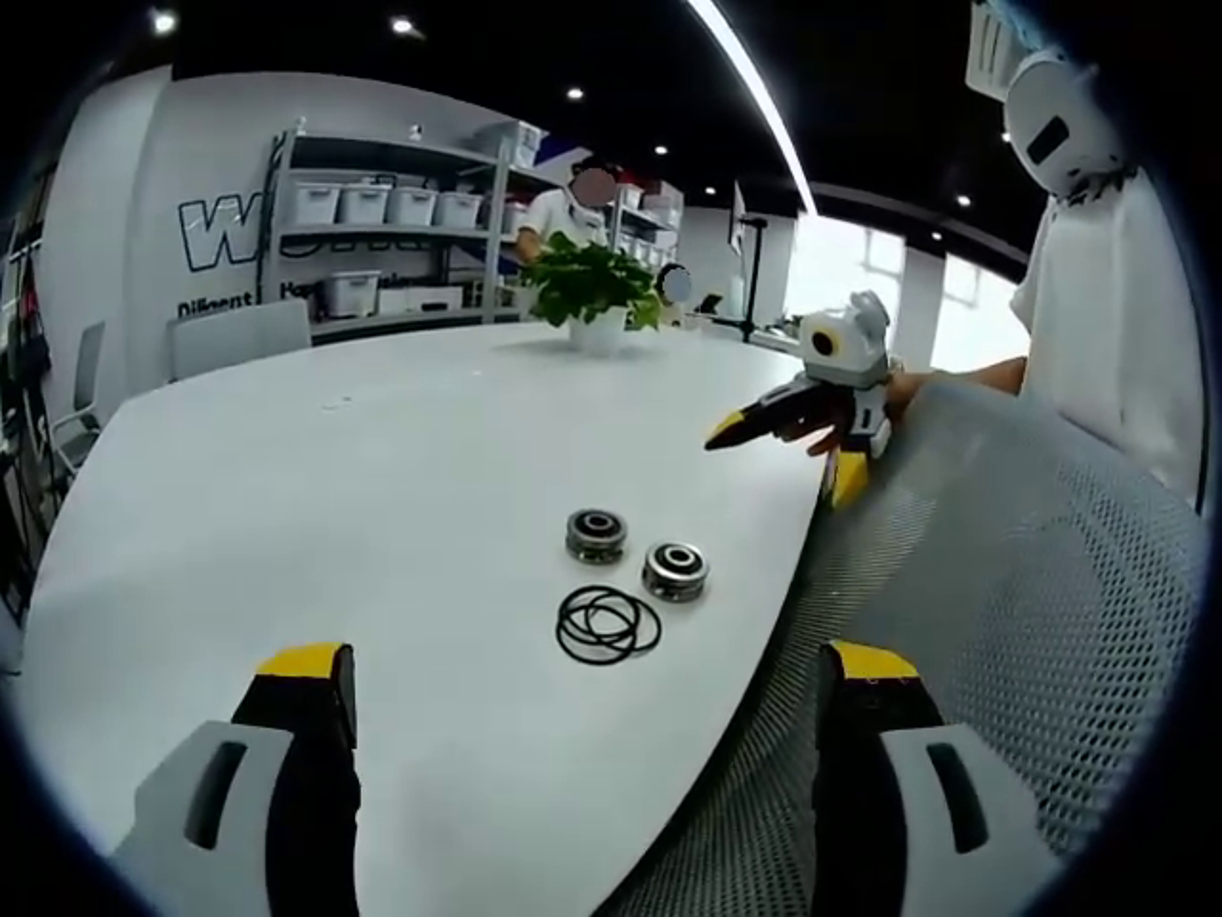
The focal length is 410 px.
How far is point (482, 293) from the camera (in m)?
2.559
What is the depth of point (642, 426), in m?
0.523
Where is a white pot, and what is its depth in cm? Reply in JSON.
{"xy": [600, 335], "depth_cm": 93.8}
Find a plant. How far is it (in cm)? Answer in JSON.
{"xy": [587, 281], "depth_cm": 86.4}
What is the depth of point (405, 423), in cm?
45.9
